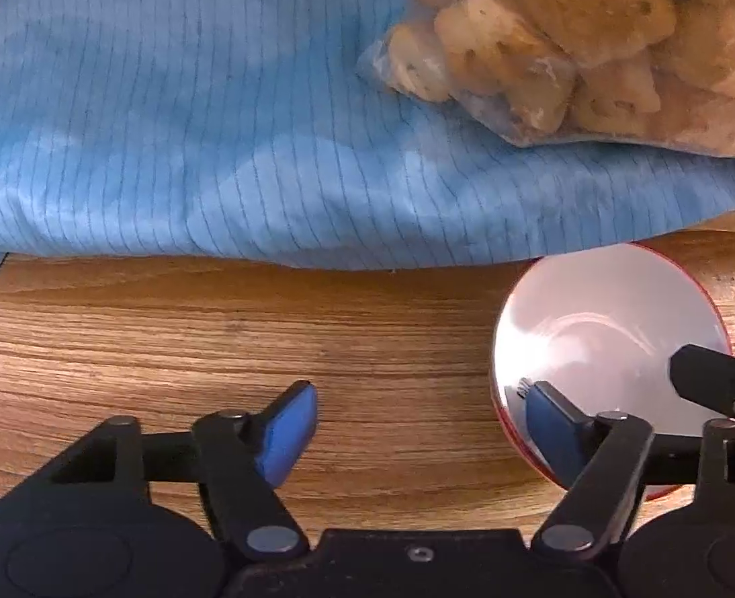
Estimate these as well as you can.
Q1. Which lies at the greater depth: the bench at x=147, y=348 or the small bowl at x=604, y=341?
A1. the bench

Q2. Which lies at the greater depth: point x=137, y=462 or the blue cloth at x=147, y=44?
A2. the blue cloth at x=147, y=44

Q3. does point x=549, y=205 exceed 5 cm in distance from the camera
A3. yes

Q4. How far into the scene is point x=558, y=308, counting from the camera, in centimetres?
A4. 15.4 cm

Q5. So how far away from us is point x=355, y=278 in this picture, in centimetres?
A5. 18.9 cm

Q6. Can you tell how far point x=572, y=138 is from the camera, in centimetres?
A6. 11.7 cm

